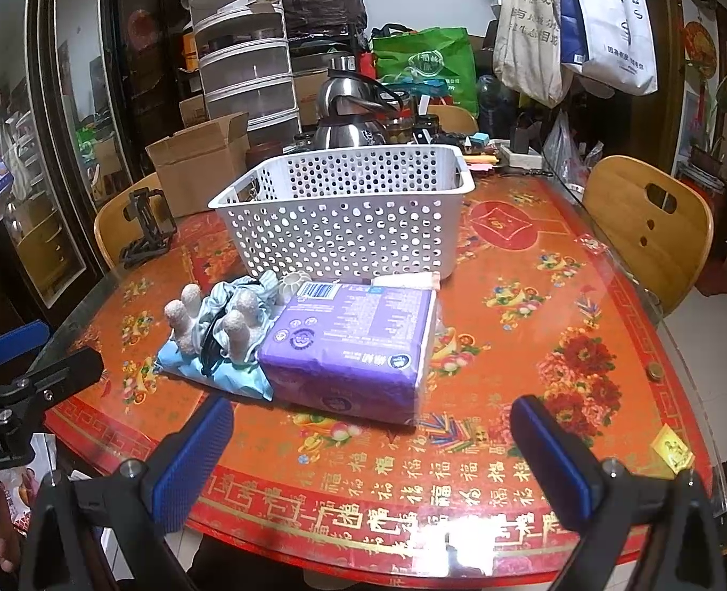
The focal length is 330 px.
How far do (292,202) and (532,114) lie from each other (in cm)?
105.5

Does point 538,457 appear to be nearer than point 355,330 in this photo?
Yes

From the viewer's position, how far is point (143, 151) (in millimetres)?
930

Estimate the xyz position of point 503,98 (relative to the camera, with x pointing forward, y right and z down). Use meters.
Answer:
(1.023, 0.537, -0.770)

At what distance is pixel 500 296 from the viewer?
358mm

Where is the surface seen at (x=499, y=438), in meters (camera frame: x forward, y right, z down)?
(0.229, 0.109, 0.115)

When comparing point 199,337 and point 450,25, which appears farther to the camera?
point 450,25

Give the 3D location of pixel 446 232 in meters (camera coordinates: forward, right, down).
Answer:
(0.330, 0.086, -0.066)

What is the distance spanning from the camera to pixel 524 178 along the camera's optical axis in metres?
0.654

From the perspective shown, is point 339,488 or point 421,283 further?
point 421,283

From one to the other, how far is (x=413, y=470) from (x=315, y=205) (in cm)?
26.1

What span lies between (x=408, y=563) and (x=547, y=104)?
1023 mm

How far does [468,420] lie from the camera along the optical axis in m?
0.247

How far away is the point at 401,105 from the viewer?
55.4cm

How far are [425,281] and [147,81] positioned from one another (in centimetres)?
146.3

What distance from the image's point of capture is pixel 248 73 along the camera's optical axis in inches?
24.30

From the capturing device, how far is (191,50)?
0.958 meters

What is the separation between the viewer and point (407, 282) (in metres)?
0.353

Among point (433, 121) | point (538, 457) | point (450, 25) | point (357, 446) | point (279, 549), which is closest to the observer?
point (538, 457)

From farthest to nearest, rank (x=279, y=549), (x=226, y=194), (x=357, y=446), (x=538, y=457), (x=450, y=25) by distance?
(x=450, y=25), (x=226, y=194), (x=357, y=446), (x=279, y=549), (x=538, y=457)

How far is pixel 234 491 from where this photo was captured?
0.708 ft

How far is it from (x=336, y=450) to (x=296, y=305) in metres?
0.124

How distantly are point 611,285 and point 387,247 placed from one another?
0.307 meters
